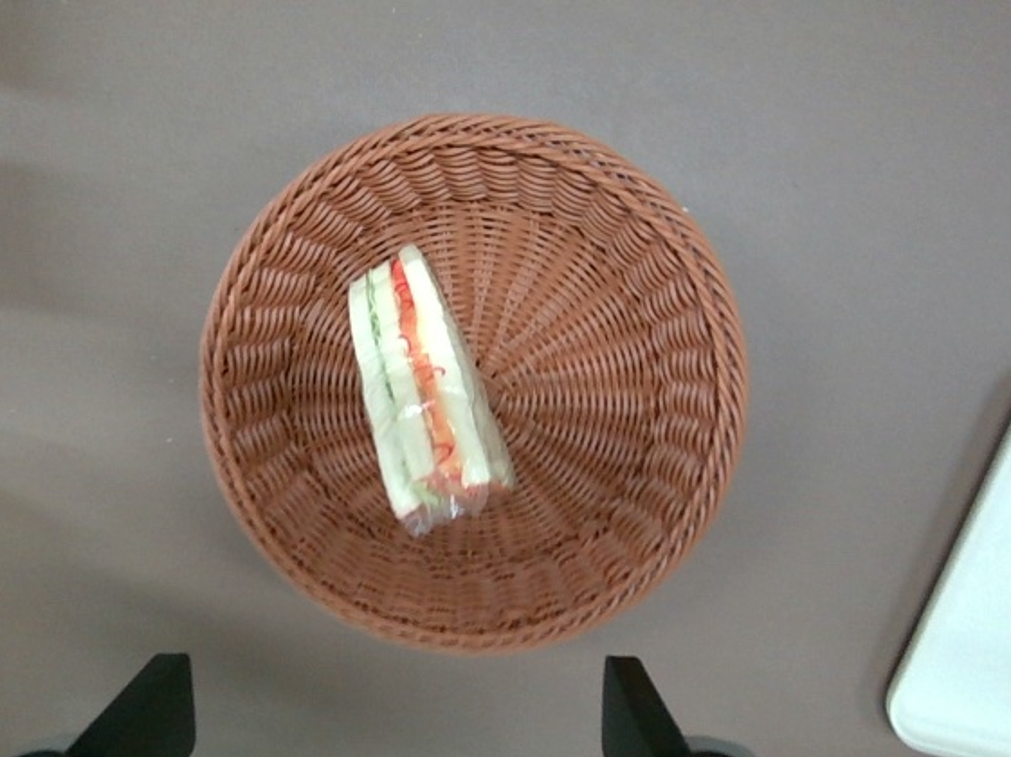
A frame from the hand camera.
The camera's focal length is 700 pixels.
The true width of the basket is 288 millimetres.
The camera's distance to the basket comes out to 396 millimetres.
